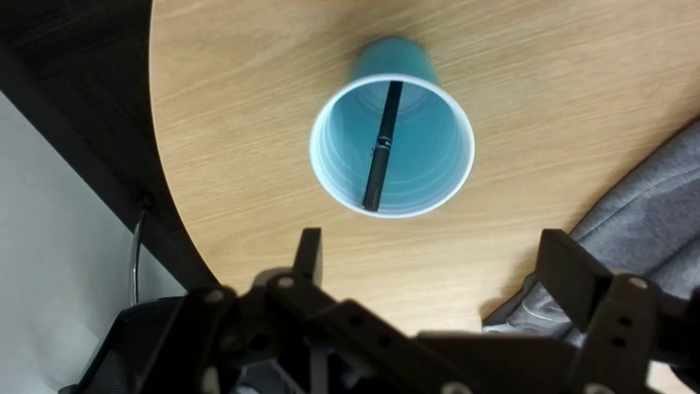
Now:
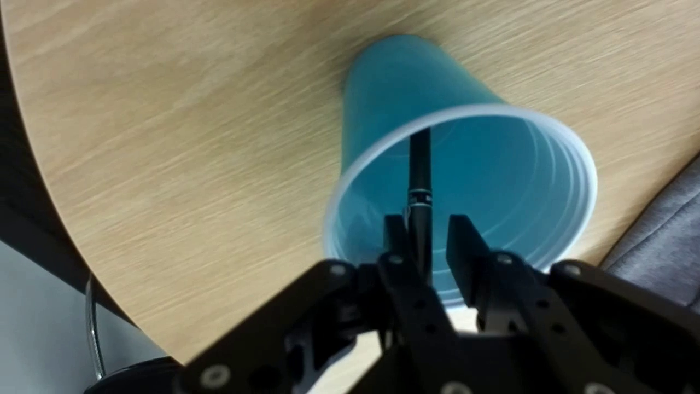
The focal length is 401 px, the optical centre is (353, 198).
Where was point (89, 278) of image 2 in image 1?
[140, 219]
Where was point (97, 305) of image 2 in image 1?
[142, 246]
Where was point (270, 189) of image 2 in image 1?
[300, 137]
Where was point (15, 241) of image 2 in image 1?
[88, 176]
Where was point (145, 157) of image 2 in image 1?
[219, 97]
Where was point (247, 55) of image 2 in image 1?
[299, 37]
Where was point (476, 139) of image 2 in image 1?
[441, 116]
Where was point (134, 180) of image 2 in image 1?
[209, 113]
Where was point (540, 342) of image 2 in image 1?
on the gripper
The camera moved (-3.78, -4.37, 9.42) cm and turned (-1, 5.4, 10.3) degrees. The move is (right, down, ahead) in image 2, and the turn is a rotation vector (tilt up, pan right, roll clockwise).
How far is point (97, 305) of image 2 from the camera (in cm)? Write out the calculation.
Same point in image 1: (142, 246)
Lens distortion: small
With the camera's turn undone = (142, 246) rotated by (1, -5.4, -10.3) degrees = (104, 284)
Parallax in y = 284 - 305 = -21 px
Pixels from centre = 284 - 198 = 86 px
Depth = (focal length * move down - pixels from centre * move ahead) / parallax = (401 * (-4.37) - 86 * 9.42) / (-21) = (-1752.37 - 810.12) / (-21) = -2562.49 / (-21) = 122.0 cm
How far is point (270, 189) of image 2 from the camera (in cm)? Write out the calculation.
Same point in image 1: (300, 137)
Lens distortion: small
With the camera's turn undone = (300, 137) rotated by (1, -5.4, -10.3) degrees = (250, 143)
Parallax in y = 143 - 189 = -46 px
Pixels from centre = 143 - 198 = -55 px
Depth = (focal length * move down - pixels from centre * move ahead) / parallax = (401 * (-4.37) - (-55) * 9.42) / (-46) = (-1752.37 - (-518.1)) / (-46) = -1234.27 / (-46) = 26.8 cm
